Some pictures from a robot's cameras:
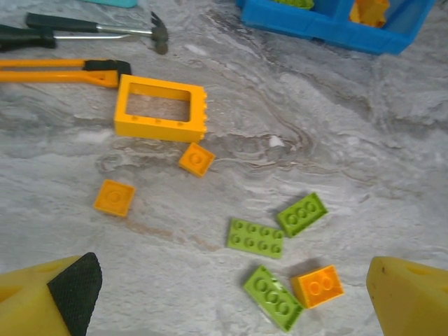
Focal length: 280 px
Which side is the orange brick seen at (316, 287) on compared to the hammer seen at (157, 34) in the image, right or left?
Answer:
Right.
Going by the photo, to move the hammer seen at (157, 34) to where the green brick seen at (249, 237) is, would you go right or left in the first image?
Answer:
Right.
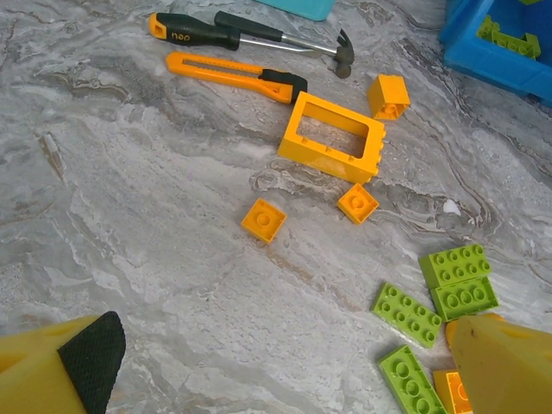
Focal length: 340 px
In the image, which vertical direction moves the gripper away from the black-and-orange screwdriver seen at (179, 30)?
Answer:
Down.
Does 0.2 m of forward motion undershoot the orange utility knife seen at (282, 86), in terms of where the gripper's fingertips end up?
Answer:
Yes.
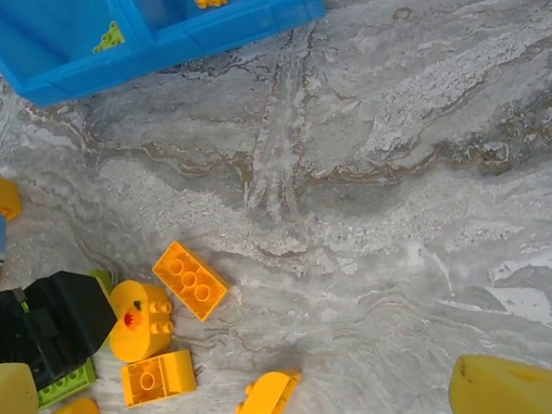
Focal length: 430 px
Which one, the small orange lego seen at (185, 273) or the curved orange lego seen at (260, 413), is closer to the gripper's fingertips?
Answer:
The curved orange lego.
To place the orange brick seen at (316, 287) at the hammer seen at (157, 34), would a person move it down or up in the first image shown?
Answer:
Up.
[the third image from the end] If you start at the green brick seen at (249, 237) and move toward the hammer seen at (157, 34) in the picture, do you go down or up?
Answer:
Up.
